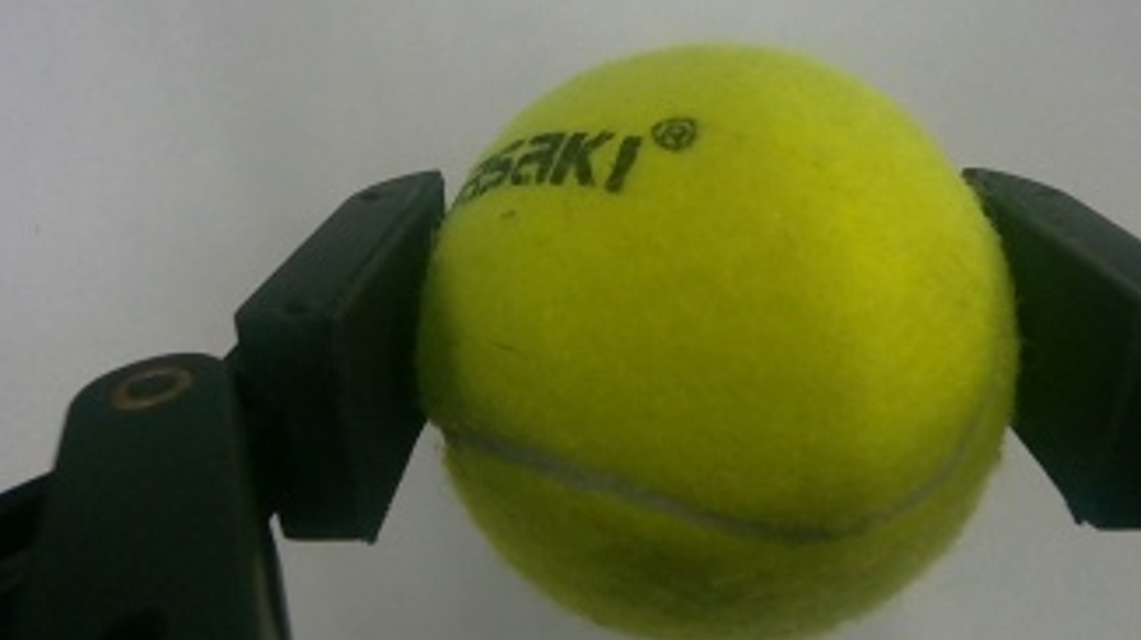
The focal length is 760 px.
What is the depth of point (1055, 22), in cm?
18.0
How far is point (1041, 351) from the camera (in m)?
0.084
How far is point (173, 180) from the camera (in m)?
0.188
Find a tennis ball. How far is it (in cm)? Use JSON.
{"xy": [715, 361], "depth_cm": 6.8}
